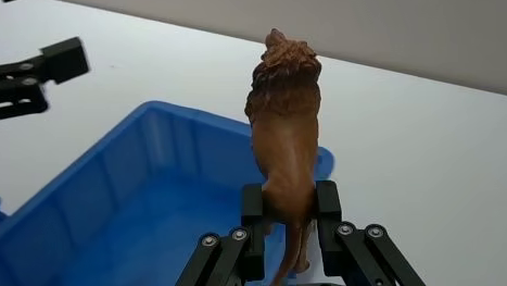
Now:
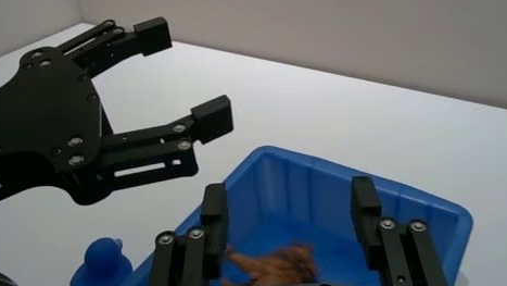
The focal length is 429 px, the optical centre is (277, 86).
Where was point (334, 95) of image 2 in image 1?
[233, 57]
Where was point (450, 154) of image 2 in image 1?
[334, 110]
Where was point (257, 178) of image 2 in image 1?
[144, 133]
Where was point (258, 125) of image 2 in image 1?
[155, 86]
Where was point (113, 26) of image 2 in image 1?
out of view
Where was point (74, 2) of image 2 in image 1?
out of view
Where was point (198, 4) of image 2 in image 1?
out of view
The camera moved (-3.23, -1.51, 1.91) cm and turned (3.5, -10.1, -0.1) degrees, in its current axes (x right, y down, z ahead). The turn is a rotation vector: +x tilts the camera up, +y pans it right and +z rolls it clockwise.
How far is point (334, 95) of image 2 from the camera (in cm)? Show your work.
Match in image 1: (233, 57)
Lens distortion: small
With the camera's turn undone = (233, 57) rotated by (-3.5, 10.1, 0.1) degrees = (309, 83)
Parallax in x = 309 - 334 = -25 px
Pixels from centre = 309 - 277 = 32 px
Depth = (focal length · move right - pixels from centre · move ahead) / parallax = (429 · (-3.23) - 32 · 1.91) / (-25) = (-1385.67 - 61.12) / (-25) = -1446.79 / (-25) = 57.9 cm
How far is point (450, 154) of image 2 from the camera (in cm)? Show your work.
Match in image 1: (334, 110)
Lens distortion: small
With the camera's turn undone = (334, 110) rotated by (-3.5, 10.1, 0.1) degrees = (414, 138)
Parallax in x = 414 - 450 = -36 px
Pixels from centre = 414 - 277 = 137 px
Depth = (focal length · move right - pixels from centre · move ahead) / parallax = (429 · (-3.23) - 137 · 1.91) / (-36) = (-1385.67 - 261.67) / (-36) = -1647.34 / (-36) = 45.8 cm
